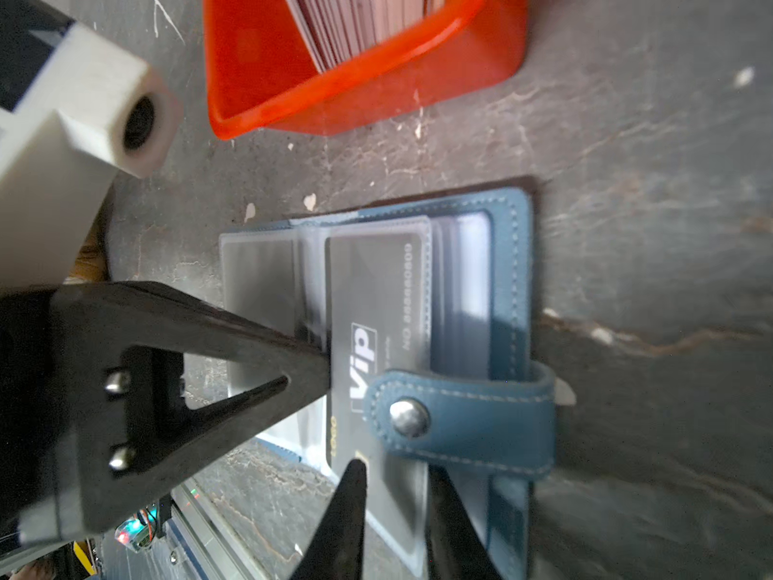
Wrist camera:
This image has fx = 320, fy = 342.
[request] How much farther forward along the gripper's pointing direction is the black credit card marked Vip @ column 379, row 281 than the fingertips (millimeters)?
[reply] 28 millimeters
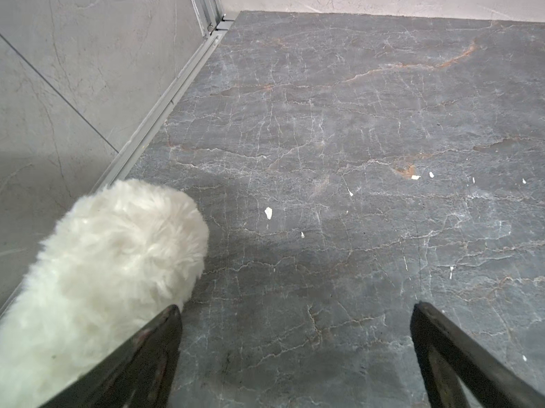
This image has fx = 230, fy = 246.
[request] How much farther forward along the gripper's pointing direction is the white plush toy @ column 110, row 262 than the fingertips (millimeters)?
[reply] 14 millimeters
